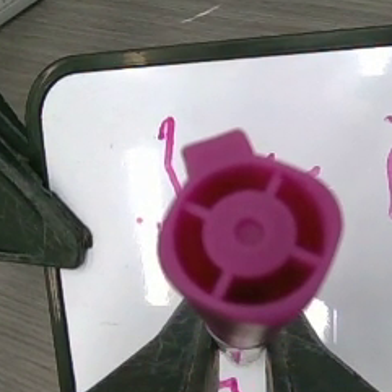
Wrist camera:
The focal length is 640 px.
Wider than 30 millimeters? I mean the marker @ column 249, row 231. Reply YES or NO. NO
